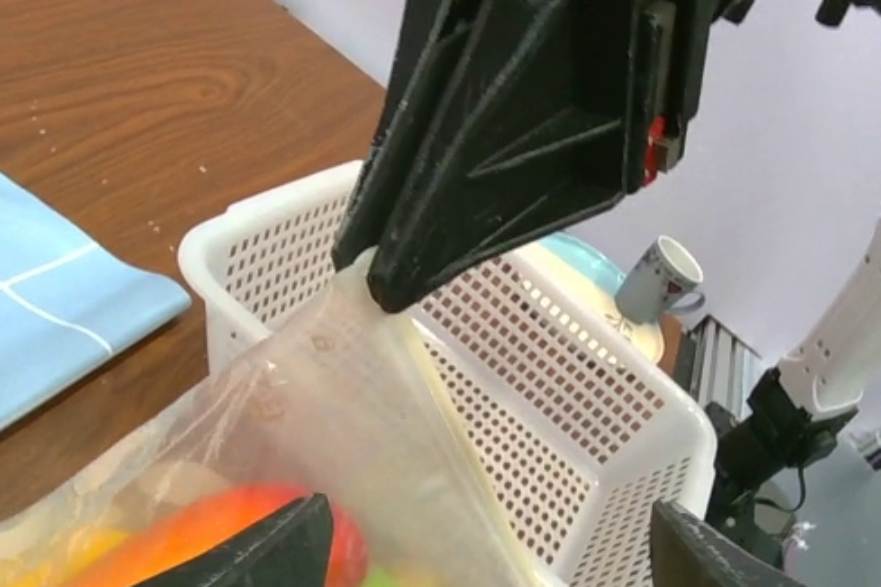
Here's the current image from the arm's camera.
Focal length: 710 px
If the gripper travels 20 cm the way it's pointing, do its fingertips stop short of the point level with the blue cloth at (40, 305)? Format: JSON
=> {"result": true}
Hey, can you tell me whether the gripper is to the left of the blue cloth at (40, 305)? Format: JSON
=> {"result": false}
